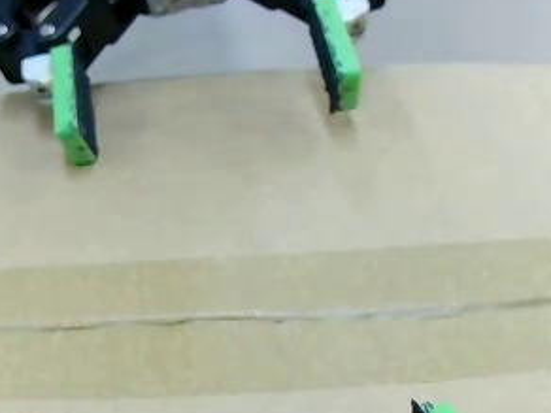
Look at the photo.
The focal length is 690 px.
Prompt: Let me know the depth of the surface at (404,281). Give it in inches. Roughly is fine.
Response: 8

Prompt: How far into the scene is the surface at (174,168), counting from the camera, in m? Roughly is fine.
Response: 0.30

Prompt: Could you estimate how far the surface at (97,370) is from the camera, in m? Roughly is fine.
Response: 0.18

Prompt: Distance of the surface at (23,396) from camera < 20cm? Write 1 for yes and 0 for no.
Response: 1

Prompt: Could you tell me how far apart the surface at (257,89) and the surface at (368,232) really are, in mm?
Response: 132

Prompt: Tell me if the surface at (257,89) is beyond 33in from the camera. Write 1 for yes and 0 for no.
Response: 0

